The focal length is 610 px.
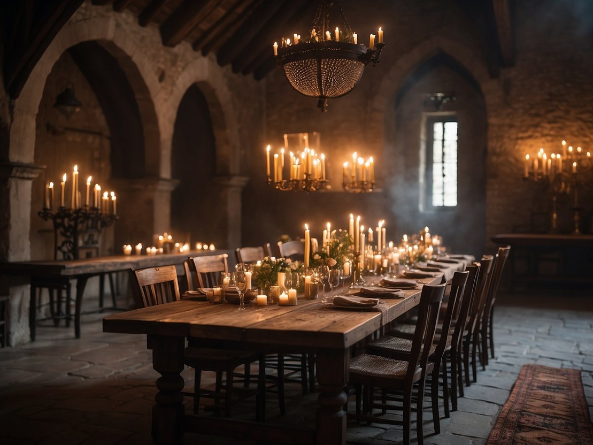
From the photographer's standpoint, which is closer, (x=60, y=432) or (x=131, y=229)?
(x=60, y=432)

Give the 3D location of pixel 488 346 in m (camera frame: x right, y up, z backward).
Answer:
(1.81, -1.17, -5.78)

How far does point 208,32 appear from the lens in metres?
8.53

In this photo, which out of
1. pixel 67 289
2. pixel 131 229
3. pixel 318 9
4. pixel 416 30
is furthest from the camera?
pixel 416 30

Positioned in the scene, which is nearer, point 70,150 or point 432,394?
point 432,394

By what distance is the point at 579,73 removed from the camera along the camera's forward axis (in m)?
9.34

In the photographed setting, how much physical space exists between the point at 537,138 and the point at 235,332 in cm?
811

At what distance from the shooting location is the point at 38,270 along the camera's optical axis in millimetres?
5597

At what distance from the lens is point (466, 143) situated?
35.6 ft

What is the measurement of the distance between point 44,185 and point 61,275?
2755mm

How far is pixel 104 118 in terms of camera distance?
8816mm

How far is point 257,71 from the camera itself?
34.8ft

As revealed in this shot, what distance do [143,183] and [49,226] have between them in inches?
52.5

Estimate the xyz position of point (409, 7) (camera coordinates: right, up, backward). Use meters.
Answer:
(1.86, 3.55, -10.10)

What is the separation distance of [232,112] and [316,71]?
18.7 ft

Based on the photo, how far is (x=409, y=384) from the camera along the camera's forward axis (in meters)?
3.06

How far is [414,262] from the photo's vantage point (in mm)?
5759

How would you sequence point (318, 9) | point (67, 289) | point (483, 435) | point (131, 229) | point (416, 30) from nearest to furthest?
point (483, 435) → point (318, 9) → point (67, 289) → point (131, 229) → point (416, 30)

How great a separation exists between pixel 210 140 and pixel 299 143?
152 centimetres

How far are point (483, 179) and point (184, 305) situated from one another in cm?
839

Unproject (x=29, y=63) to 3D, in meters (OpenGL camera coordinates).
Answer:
(-2.48, 1.47, -5.72)

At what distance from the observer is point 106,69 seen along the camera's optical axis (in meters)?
8.20

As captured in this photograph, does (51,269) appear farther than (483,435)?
Yes
